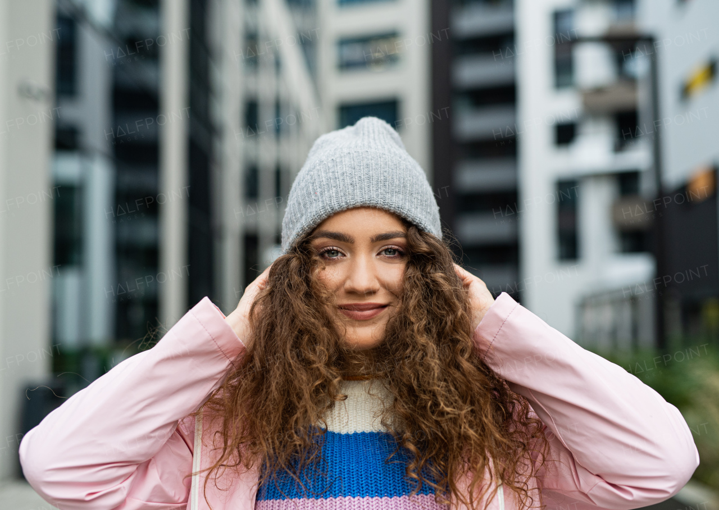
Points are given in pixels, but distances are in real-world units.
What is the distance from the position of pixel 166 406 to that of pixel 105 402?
15 cm

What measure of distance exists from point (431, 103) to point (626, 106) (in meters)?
10.5

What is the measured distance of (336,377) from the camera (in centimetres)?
182

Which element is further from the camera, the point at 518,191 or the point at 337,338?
the point at 518,191

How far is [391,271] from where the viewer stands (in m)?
1.88

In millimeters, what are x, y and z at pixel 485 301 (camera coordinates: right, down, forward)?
(375, 140, 1796)

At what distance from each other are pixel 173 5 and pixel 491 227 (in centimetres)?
2990

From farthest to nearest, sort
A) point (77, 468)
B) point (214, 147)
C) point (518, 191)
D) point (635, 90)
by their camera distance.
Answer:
1. point (518, 191)
2. point (635, 90)
3. point (214, 147)
4. point (77, 468)

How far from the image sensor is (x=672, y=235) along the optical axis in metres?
15.8

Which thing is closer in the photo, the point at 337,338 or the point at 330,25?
the point at 337,338

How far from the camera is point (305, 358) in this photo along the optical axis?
1824mm

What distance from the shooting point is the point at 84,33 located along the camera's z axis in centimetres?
724

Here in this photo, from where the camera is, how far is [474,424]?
1.73 meters

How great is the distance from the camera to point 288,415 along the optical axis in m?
1.77

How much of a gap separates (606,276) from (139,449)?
3172cm

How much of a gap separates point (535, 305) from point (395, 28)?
1793 cm

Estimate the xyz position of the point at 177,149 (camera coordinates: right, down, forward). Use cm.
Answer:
(-327, -190, 1081)

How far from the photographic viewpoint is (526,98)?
34094mm

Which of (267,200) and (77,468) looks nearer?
(77,468)

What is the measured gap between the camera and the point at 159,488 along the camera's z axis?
5.54 ft

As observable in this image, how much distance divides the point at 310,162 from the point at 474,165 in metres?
37.2

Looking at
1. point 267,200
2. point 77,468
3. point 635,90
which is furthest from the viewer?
point 635,90

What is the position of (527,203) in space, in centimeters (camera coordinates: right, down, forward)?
(974, -302, 3491)
